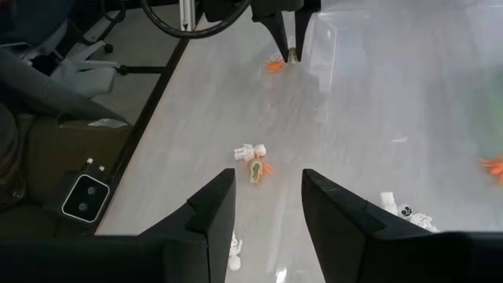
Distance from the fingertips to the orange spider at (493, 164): 24.0 cm.
